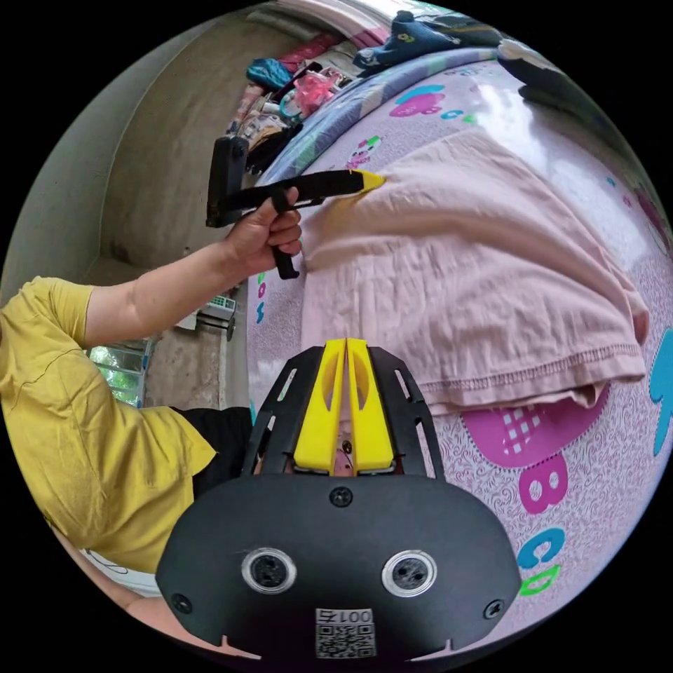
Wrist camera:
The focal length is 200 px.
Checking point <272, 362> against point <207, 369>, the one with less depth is point <272, 362>.
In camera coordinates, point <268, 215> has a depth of 181 millimetres.
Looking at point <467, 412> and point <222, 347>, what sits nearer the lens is point <467, 412>.
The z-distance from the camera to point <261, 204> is 181 millimetres.
